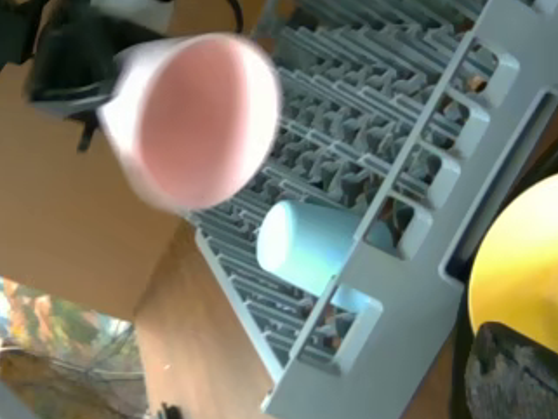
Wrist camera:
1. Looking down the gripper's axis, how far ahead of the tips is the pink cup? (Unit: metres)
0.212
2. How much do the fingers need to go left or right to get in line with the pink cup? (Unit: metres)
0.006 to the left
